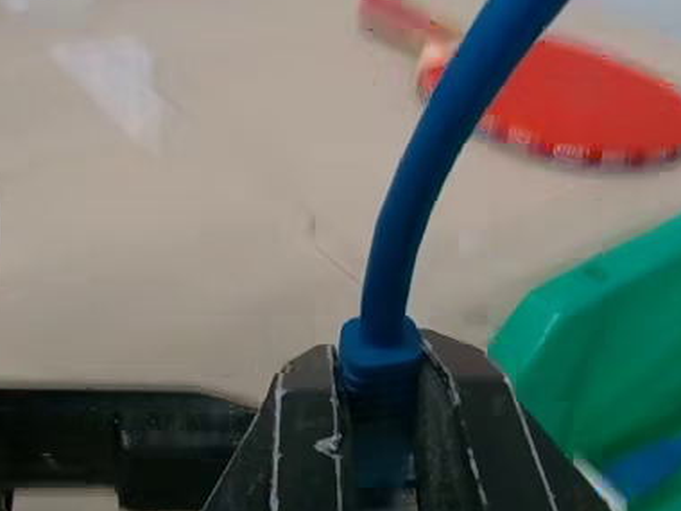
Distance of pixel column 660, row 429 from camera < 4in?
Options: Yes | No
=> No
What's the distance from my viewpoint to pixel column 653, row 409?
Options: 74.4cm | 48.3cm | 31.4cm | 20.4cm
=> 20.4cm
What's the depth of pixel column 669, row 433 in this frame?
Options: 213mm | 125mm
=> 213mm
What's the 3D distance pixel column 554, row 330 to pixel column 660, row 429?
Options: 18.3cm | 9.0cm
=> 9.0cm
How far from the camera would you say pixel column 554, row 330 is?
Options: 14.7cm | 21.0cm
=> 14.7cm
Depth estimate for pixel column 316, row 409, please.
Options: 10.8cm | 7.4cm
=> 7.4cm
